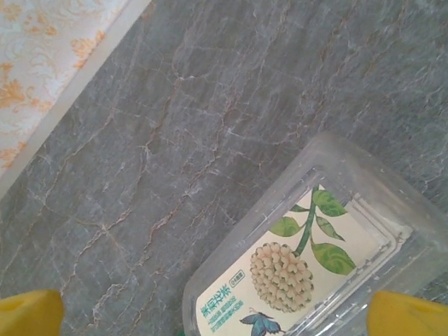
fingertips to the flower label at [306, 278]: 31 millimetres
